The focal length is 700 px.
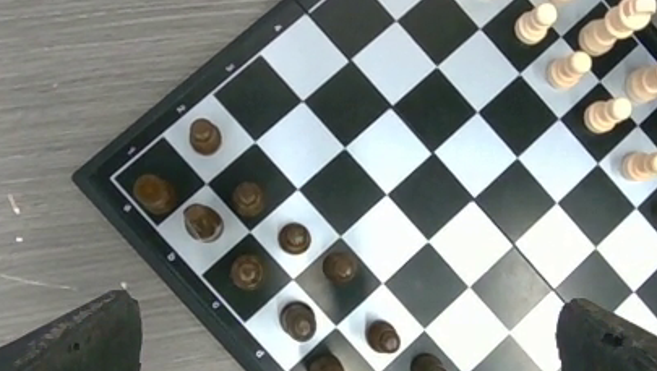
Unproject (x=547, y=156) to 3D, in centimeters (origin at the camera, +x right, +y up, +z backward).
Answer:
(11.5, 1.5, -36.3)

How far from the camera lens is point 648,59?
1.230ft

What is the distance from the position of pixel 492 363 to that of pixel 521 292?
39mm

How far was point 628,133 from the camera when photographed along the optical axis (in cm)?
36.8

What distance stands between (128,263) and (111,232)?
0.70 inches

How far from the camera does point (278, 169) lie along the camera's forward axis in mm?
351

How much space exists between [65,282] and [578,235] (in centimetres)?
26.2

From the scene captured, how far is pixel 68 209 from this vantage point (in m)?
0.355

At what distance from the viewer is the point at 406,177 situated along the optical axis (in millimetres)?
355

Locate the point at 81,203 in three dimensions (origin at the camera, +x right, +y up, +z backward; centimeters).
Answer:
(-12.3, -0.9, -35.6)

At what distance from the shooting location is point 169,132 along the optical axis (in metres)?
0.348

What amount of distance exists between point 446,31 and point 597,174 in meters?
0.109

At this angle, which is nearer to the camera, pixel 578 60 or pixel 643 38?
pixel 578 60

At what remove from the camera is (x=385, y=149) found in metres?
0.356

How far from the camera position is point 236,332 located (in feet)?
1.116

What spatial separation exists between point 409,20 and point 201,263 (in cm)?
16.2

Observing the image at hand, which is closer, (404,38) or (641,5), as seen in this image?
(641,5)

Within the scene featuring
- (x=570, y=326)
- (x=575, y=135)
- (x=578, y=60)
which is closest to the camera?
(x=570, y=326)

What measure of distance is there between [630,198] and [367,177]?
5.56 inches

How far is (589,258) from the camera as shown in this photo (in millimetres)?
359

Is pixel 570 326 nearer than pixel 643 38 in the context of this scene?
Yes

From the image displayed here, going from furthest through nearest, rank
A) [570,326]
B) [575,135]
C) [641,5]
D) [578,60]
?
[575,135], [578,60], [641,5], [570,326]

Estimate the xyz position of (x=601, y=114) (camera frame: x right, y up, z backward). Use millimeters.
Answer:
(139, 36, -352)
